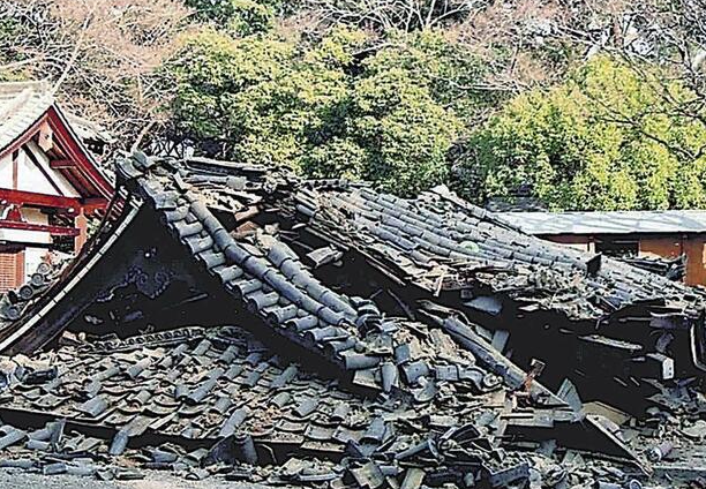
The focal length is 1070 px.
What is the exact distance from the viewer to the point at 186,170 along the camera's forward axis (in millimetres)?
11087

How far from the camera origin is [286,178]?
11.1 meters

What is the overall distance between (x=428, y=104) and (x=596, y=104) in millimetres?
4968

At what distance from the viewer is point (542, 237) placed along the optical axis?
19.3 m

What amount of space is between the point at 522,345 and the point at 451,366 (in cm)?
136

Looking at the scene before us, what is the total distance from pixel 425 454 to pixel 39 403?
3566mm

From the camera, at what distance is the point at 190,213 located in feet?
33.5

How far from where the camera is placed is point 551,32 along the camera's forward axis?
3028 centimetres

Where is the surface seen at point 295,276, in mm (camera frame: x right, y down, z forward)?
(-513, 285, 9588)

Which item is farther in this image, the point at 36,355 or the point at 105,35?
the point at 105,35

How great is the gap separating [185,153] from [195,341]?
10.9 feet

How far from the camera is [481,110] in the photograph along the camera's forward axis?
95.3ft

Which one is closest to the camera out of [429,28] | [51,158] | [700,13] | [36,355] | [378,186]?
[36,355]

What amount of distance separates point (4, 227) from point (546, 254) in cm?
1281

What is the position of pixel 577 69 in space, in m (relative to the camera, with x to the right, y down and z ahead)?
(5.61, -4.37, 27.00)

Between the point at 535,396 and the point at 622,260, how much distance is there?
6.88 meters

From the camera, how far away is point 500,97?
29.4 metres

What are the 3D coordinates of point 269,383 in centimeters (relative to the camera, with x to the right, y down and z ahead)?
(-70, 116, 887)

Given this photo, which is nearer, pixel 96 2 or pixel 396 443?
pixel 396 443

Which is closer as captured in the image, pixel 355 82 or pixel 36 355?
pixel 36 355

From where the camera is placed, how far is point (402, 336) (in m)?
8.97

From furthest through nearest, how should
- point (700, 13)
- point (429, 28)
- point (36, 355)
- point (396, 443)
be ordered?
point (429, 28)
point (700, 13)
point (36, 355)
point (396, 443)

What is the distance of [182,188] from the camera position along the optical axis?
10501 millimetres
